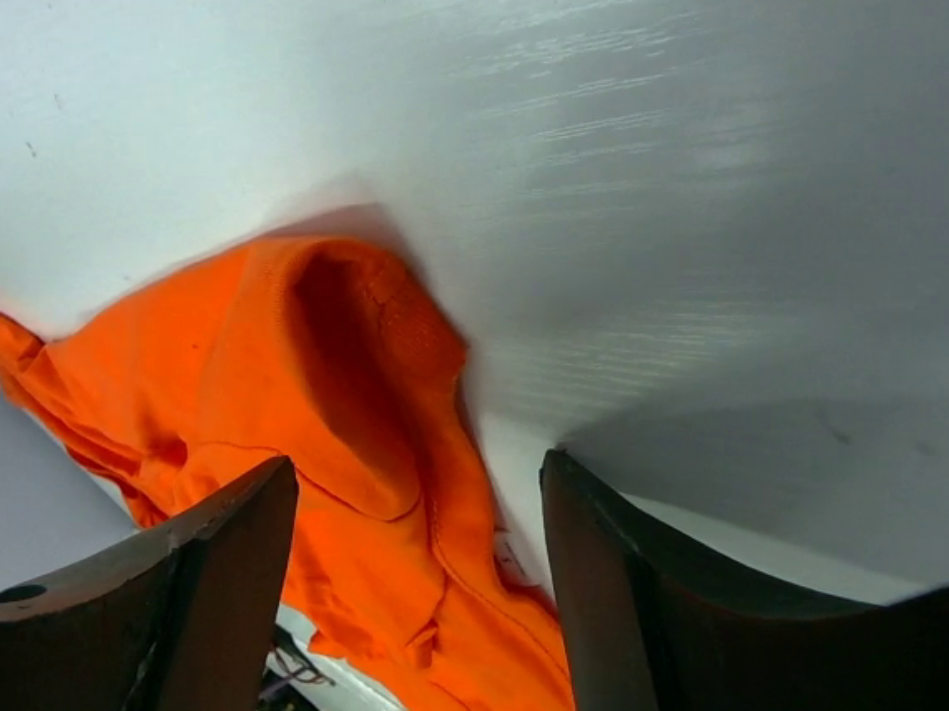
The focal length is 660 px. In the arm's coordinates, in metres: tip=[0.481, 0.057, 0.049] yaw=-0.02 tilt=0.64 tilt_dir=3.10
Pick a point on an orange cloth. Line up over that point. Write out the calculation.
Orange cloth: at (303, 349)
Spot straight below the gripper: (451, 428)
Error right in the picture ≈ -0.029 m
Error up in the picture ≈ 0.021 m
Picture right, in the arm's axes = (cos(yaw), sin(yaw)) = (cos(-0.02), sin(-0.02)) = (1.000, -0.020)
Picture up, in the arm's axes = (-sin(yaw), cos(yaw)) = (0.020, 1.000)
Move = error right × picture right + error up × picture up = -0.029 × (1.000, -0.020) + 0.021 × (0.020, 1.000) = (-0.029, 0.022) m
New position = tip + move = (0.481, 0.057) + (-0.029, 0.022) = (0.452, 0.079) m
Distance to move = √((-0.029)² + 0.022²) = 0.036 m
Lined up already (within 0.02 m)? 0.036 ≥ 0.02, so no
